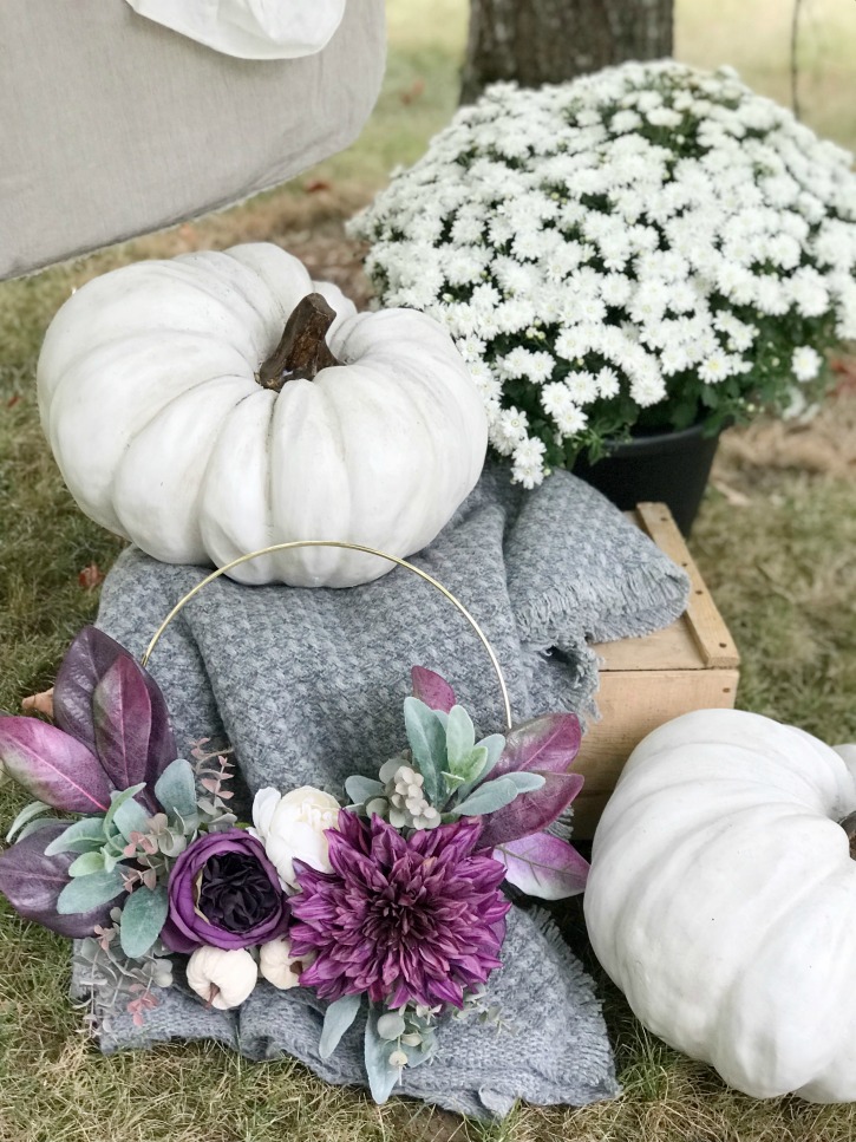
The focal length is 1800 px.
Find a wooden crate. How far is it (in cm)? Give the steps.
Location: (654, 676)
Endpoints: (586, 839), (697, 567)
Apparent span = √((697 − 586)² + (839 − 567)²) = 294 px
True span ≈ 26.5 cm
Distance = focal length × true span ÷ apparent span = 1800 × 26.5 ÷ 294 = 162.2 cm
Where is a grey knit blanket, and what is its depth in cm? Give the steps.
Location: (351, 722)
Endpoints: (403, 1090), (492, 467)
Apparent span = √((492 − 403)² + (1090 − 467)²) = 629 px
True span ≈ 52.9 cm
Distance = focal length × true span ÷ apparent span = 1800 × 52.9 ÷ 629 = 151.4 cm
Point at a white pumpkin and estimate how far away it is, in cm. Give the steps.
Location: (247, 438)
Endpoints: (38, 367), (477, 470)
Apparent span = √((477 − 38)² + (470 − 367)²) = 451 px
True span ≈ 37.9 cm
Distance = focal length × true span ÷ apparent span = 1800 × 37.9 ÷ 451 = 151.3 cm
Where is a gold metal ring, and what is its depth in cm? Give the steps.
Location: (346, 547)
Endpoints: (208, 575), (481, 628)
Apparent span = √((481 − 208)² + (628 − 575)²) = 278 px
True span ≈ 22.4 cm
Distance = focal length × true span ÷ apparent span = 1800 × 22.4 ÷ 278 = 145.0 cm
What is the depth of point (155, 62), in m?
1.637
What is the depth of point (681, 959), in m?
1.389
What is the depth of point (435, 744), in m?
1.391
